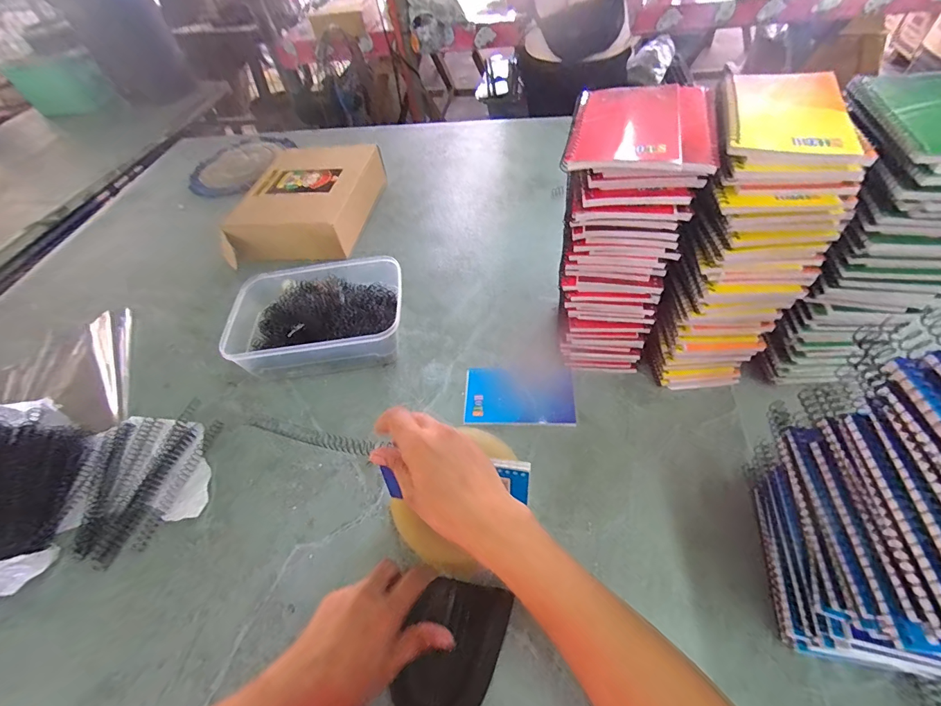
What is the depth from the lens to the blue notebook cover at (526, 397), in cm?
51.1
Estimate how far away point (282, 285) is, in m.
0.551
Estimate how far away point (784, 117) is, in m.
0.324
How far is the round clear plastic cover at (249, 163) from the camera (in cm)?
101.7
